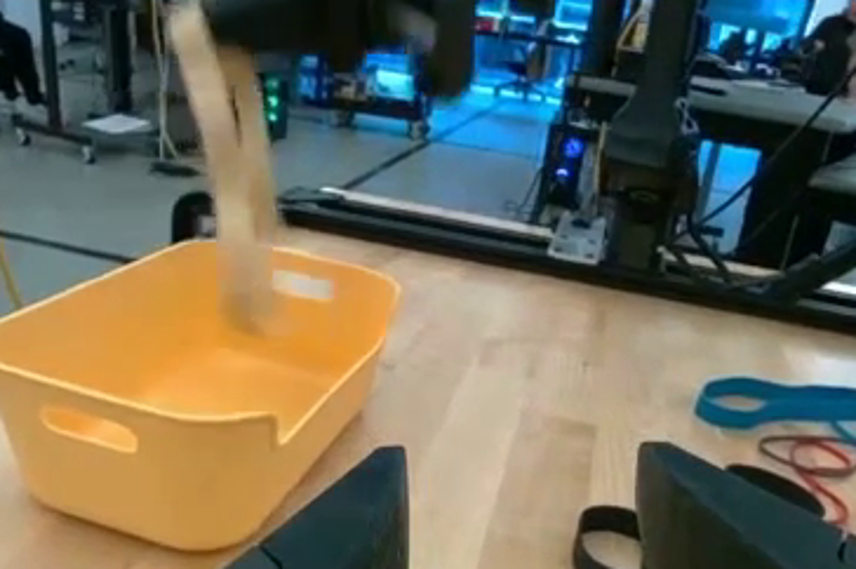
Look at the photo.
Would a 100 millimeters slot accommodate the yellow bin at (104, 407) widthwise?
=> No.
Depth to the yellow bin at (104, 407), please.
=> 0.290 meters.
